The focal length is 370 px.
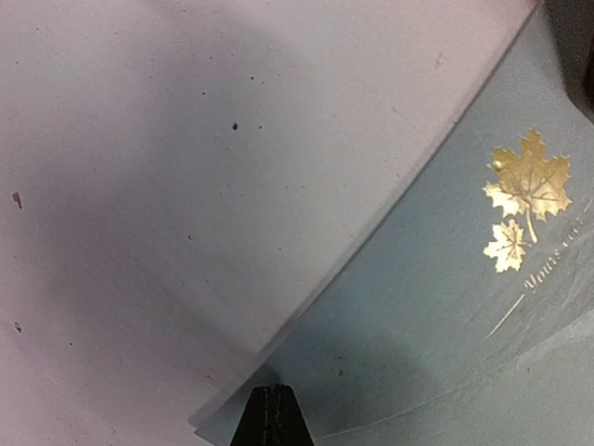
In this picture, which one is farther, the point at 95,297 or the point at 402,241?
the point at 95,297

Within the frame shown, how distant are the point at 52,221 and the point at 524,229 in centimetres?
13.6

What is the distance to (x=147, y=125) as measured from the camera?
91 millimetres

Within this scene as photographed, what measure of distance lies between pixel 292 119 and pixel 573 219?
0.243 feet

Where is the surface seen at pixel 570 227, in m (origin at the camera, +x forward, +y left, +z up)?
(0.074, -0.068, -0.002)

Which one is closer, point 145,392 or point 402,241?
point 402,241

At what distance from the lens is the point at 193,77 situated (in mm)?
86

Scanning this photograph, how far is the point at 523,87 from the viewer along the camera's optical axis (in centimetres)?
7.1

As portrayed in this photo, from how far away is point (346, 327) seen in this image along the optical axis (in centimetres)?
8.8

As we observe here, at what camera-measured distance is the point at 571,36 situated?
0.216 ft

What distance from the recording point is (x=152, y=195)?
94 mm

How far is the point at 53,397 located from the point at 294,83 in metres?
0.151

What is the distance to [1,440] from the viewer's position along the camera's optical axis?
0.465ft

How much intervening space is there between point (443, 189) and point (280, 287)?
45mm

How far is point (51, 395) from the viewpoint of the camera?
4.68 inches

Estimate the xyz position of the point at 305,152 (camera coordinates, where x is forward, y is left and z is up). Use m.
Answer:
(0.084, -0.002, 0.016)
